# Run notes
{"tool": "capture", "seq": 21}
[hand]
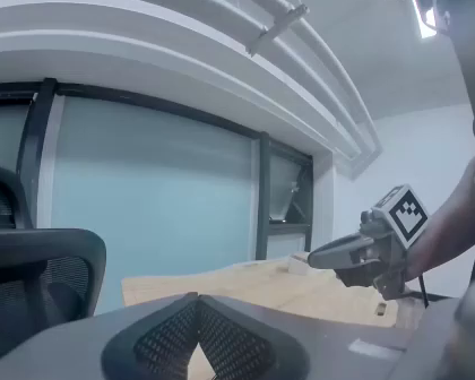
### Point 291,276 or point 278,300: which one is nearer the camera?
Going with point 278,300.

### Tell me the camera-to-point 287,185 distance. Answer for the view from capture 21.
Approximately 230.7 cm.

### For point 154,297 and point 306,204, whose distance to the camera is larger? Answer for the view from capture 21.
Point 306,204 is further away.

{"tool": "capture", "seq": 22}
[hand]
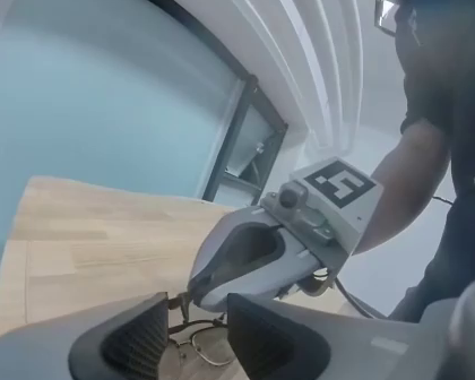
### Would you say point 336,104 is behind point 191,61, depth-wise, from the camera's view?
yes

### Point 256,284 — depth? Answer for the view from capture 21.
70.3 cm, roughly.

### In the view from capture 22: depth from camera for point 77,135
I'd estimate 62.6 cm.

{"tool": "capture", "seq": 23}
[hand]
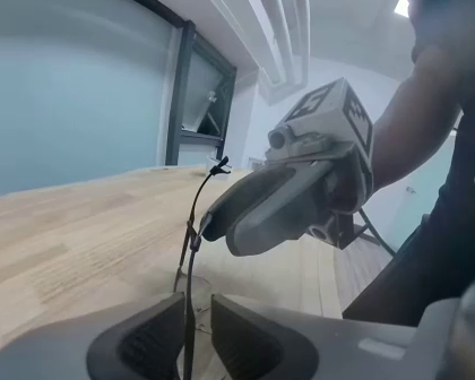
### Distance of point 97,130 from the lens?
Close to 77.1 cm.

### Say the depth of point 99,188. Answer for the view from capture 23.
It's 39.5 cm away.

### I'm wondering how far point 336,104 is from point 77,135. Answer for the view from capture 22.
Just about 242.4 cm.

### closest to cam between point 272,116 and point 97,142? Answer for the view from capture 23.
Going with point 97,142.

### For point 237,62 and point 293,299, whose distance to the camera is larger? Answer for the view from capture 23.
It's point 237,62.

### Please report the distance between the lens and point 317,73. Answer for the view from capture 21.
Roughly 134.2 cm from the viewpoint.

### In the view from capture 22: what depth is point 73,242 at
Its depth is about 17.9 cm.

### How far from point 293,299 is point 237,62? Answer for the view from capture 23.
Straight line: 242.0 cm.

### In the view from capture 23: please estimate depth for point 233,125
It's about 223.1 cm away.

